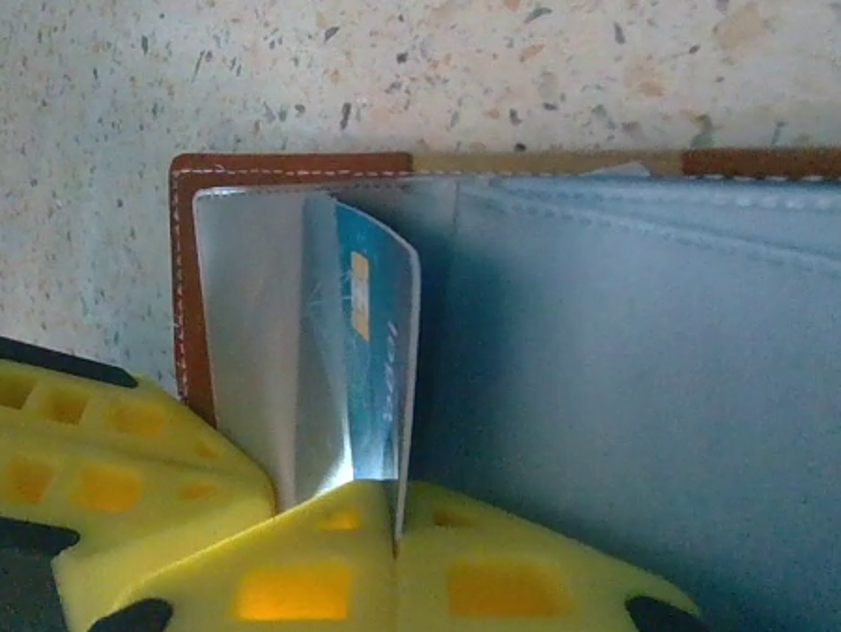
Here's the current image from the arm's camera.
Project the fingertip-to-card at (369, 333) vector onto the approach axis: how long is it, in mm? Number only.
19
The card at (369, 333): lateral and vertical shift needed to align the TCP, in mm? Number only. Use signs: + is left and up.
[4, 15]
